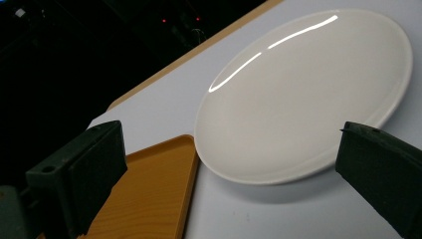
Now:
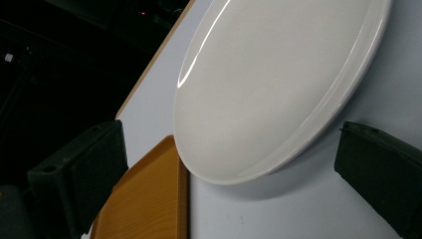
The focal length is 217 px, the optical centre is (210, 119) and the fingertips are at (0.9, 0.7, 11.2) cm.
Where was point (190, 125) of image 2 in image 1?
[212, 130]
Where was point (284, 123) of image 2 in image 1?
[306, 148]
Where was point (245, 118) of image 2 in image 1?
[269, 136]
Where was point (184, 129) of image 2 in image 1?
[206, 132]
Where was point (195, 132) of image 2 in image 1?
[216, 137]
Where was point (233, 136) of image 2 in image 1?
[254, 148]
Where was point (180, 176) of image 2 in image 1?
[191, 171]
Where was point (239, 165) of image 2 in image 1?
[258, 171]
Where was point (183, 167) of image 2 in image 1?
[196, 164]
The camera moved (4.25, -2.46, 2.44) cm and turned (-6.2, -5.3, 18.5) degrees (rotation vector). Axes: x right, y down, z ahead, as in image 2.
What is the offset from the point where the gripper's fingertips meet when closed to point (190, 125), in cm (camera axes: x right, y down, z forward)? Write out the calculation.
In image 1: (212, 130)
Lens distortion: small
With the camera's turn undone = (212, 130) rotated by (6.2, 5.3, -18.5) degrees = (231, 102)
Disparity in x = 231 - 190 = 41 px
Pixels from centre = 231 - 210 = 21 px
Depth = (focal length · move right - pixels from centre · move ahead) / disparity = (217 · 4.25 - 21 · 2.44) / 41 = (922.25 - 51.24) / 41 = 871.01 / 41 = 21.2 cm
Right of the camera = (x - centre x) · depth / focal length = (190 - 210) · 21.2 / 217 = -2.0 cm
Down from the camera = (y - centre y) · depth / focal length = (125 - 119) · 21.2 / 217 = 0.6 cm
From the fingertips = (right, down, depth) - fingertips = (-2.0, 0.6, 21.2) - (0.9, 0.7, 11.2) = (-2.9, -0.1, 10.0) cm
Between the fingers? no
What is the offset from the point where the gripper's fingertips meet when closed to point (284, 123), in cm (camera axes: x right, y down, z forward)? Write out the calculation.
In image 1: (306, 148)
Lens distortion: small
With the camera's turn undone = (306, 148) rotated by (6.2, 5.3, -18.5) degrees = (331, 89)
Disparity in x = 331 - 284 = 47 px
Pixels from centre = 331 - 210 = 121 px
Depth = (focal length · move right - pixels from centre · move ahead) / disparity = (217 · 4.25 - 121 · 2.44) / 47 = (922.25 - 295.24) / 47 = 627.01 / 47 = 13.3 cm
Right of the camera = (x - centre x) · depth / focal length = (284 - 210) · 13.3 / 217 = 4.5 cm
Down from the camera = (y - centre y) · depth / focal length = (123 - 119) · 13.3 / 217 = 0.2 cm
From the fingertips = (right, down, depth) - fingertips = (4.5, 0.2, 13.3) - (0.9, 0.7, 11.2) = (3.6, -0.5, 2.1) cm
Between the fingers? no
